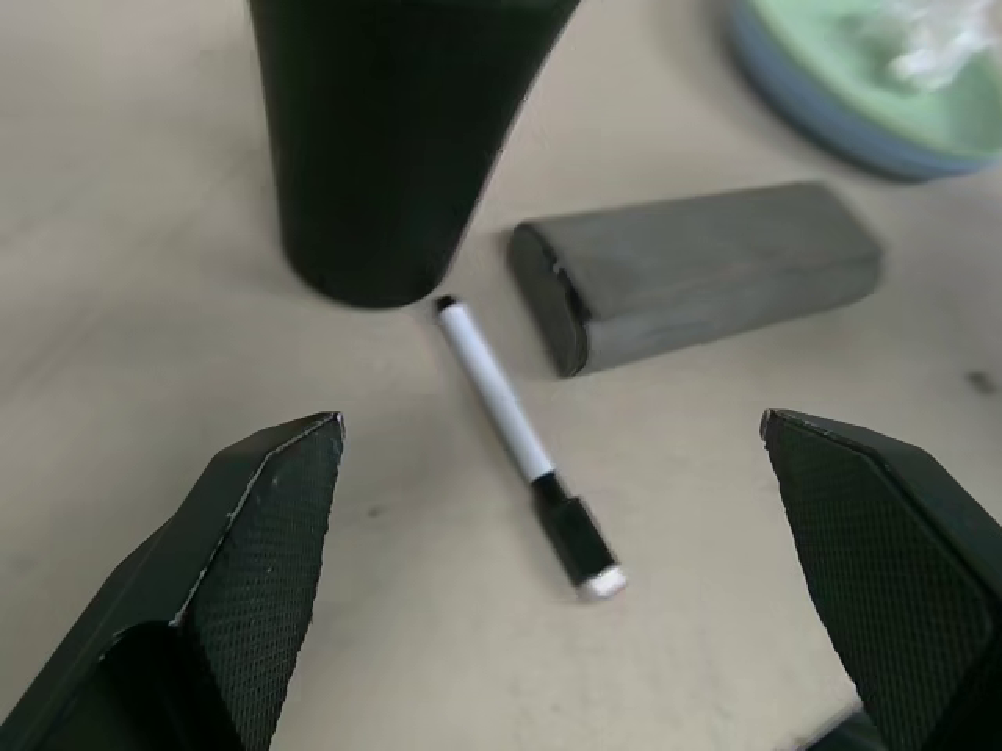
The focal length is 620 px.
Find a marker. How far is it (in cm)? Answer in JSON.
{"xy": [592, 570], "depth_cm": 17.7}
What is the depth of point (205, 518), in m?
0.065
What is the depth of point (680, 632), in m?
0.191
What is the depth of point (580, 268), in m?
0.214
